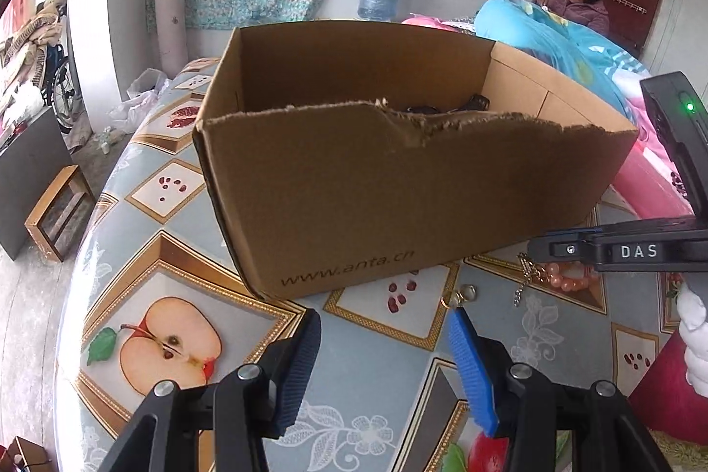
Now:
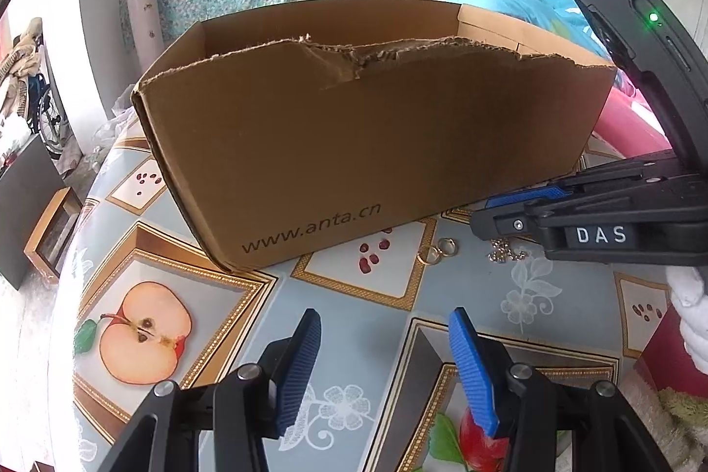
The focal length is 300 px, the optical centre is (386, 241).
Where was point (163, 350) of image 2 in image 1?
[191, 369]
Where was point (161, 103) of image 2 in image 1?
[224, 144]
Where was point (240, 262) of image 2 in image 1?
[275, 292]
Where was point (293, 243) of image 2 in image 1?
[329, 279]
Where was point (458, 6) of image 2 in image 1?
[492, 42]
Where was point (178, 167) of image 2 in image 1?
[234, 207]
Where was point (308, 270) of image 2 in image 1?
[340, 305]
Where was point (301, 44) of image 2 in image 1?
[378, 109]
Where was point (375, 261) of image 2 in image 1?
[402, 301]
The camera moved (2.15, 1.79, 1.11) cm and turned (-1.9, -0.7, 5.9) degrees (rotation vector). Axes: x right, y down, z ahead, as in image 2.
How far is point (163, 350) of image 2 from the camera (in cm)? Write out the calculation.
In image 1: (191, 369)
Lens distortion: too large to triangulate
Depth by eye ≈ 11.9 cm
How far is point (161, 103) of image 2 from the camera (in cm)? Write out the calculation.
In image 1: (224, 144)
Lens distortion: too large to triangulate
Depth by eye ≈ 7.0 cm
